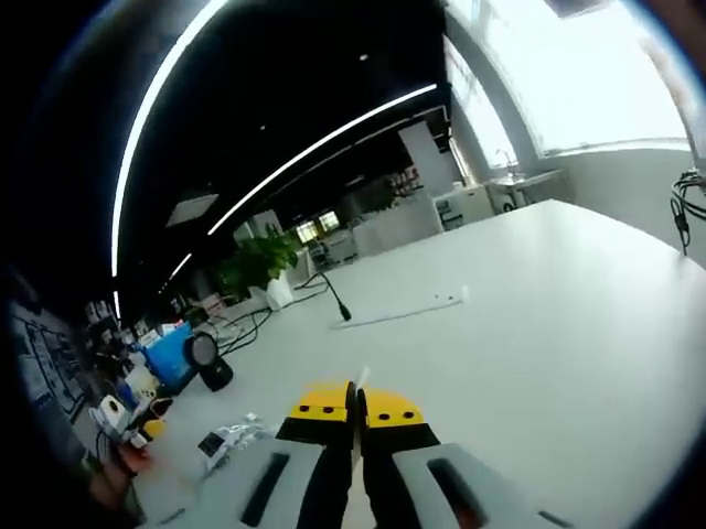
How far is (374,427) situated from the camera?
0.220 ft

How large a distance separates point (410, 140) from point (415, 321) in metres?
5.328

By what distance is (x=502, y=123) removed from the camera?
1.679 meters

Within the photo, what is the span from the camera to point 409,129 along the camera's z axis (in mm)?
4567

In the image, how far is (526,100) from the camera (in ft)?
3.495

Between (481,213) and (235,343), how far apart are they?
8.959 ft

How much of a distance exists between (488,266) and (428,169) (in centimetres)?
501.8

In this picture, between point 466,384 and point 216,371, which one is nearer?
point 466,384

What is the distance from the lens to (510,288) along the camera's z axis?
33.6 cm

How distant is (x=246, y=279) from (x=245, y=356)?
385mm

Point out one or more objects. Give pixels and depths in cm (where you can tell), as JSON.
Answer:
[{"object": "small microphone", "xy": [337, 302]}, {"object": "flat strip", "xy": [397, 314], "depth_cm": 43.7}, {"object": "blue box", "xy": [171, 355]}, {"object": "table", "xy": [530, 331], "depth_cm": 22.9}]

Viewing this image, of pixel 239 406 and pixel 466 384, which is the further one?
pixel 239 406

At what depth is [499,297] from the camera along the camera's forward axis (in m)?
0.331

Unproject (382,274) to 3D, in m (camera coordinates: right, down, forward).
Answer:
(0.046, 0.010, 0.723)

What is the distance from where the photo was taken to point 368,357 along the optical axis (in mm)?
341

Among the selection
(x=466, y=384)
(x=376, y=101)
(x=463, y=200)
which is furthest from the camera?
(x=376, y=101)

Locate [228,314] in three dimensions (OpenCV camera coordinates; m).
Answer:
(-0.907, 0.280, 1.321)

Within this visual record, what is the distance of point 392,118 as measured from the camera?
4016 mm
